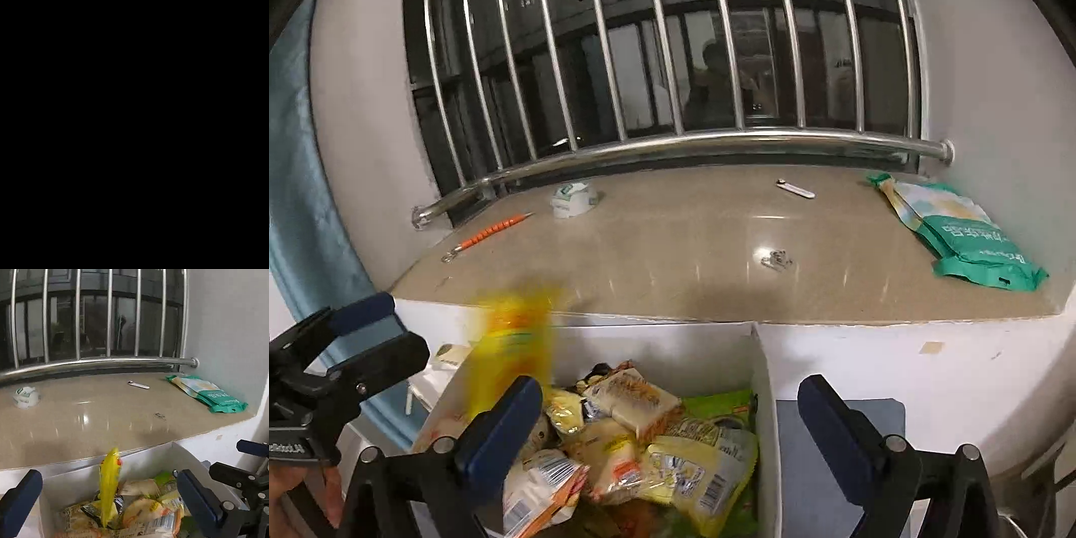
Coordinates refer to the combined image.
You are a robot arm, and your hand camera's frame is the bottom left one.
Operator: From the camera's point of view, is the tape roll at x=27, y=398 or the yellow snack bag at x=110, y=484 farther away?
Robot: The tape roll.
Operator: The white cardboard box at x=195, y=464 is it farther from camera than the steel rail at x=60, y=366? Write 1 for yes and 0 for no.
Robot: 0
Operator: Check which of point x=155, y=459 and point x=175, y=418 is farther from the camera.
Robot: Point x=175, y=418.
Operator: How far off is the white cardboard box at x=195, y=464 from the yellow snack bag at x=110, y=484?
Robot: About 180 millimeters.
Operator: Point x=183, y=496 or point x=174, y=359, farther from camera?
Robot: Point x=174, y=359.
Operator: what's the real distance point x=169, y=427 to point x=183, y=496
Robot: About 312 millimeters.
